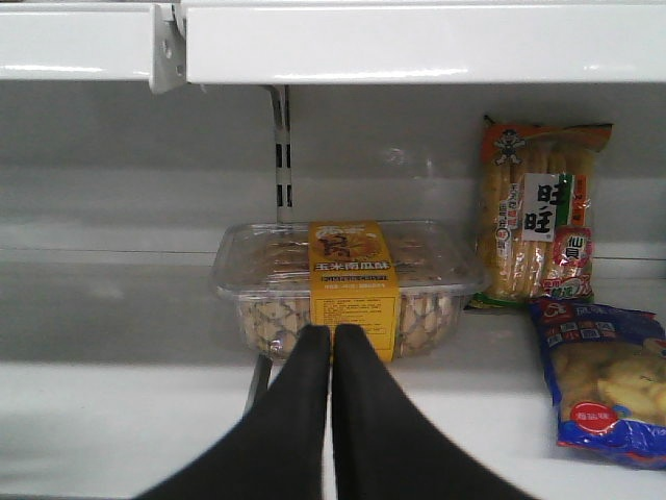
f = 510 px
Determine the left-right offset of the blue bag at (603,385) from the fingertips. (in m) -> It's 0.209 metres to the right.
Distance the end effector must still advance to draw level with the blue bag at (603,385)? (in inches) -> It's 8.8 inches.
